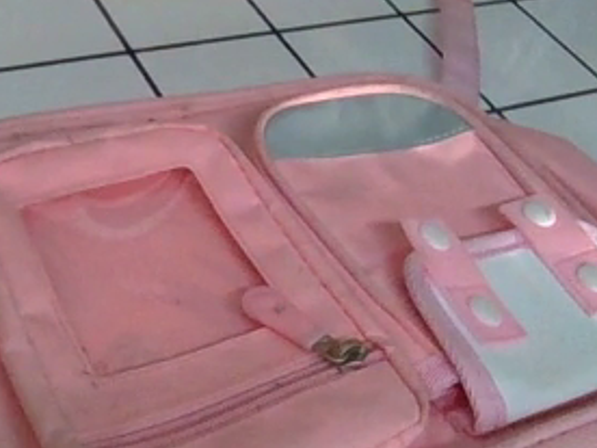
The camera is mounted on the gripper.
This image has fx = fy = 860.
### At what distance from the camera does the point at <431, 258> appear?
It's roughly 12.4 inches from the lens.

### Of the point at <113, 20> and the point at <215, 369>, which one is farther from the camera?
The point at <113, 20> sits farther back.

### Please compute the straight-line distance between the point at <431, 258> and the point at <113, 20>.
I'd say 11.1 inches.

